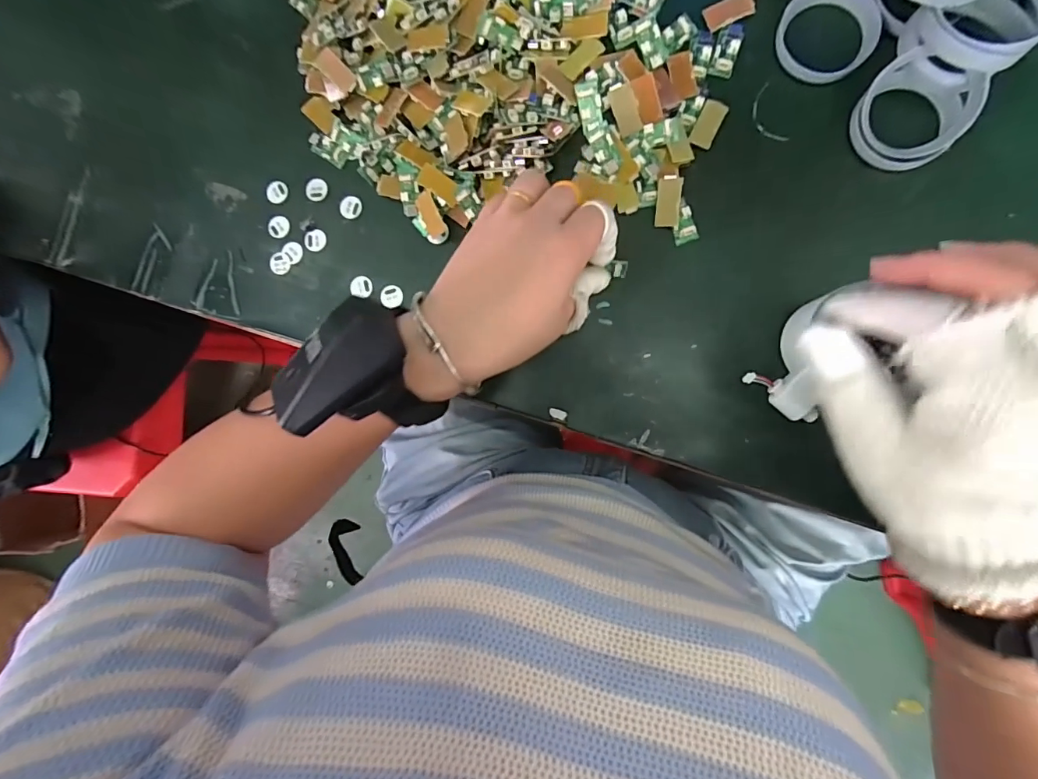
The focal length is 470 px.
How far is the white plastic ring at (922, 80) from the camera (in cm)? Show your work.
Edges: (877, 168), (975, 71)
True span ≈ 8.4 cm
Span in the image = √((975 − 877)² + (168 − 71)²) = 138 px
Depth = focal length × true span ÷ span in the image = 470 × 8.4 ÷ 138 = 28.6 cm
